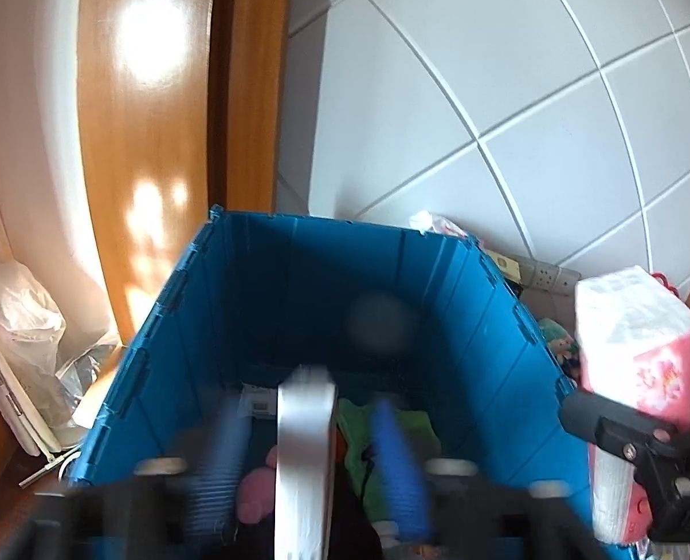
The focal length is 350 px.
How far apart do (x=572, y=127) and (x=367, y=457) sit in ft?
2.756

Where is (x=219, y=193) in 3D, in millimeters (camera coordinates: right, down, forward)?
(-245, -176, 657)

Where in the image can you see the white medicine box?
[304,473]

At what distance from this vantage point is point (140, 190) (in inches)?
23.97

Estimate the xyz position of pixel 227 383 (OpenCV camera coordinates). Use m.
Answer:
(-0.175, 0.154, 0.489)

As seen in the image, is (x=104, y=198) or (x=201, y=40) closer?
(x=201, y=40)

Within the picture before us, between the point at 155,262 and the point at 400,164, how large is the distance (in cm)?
58.3

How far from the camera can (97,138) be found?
53.8 cm

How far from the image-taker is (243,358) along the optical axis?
60.6 centimetres

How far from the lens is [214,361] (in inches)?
16.81

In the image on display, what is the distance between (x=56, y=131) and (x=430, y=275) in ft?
3.257

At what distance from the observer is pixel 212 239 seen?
427 millimetres

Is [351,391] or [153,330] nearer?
[153,330]

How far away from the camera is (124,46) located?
446 mm

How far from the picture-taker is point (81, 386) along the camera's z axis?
94.6 centimetres

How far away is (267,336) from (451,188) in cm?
52.4

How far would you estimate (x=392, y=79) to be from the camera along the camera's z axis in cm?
64.5

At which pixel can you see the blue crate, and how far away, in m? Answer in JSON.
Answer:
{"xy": [475, 311], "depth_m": 0.468}

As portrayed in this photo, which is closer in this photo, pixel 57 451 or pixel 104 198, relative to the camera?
pixel 104 198
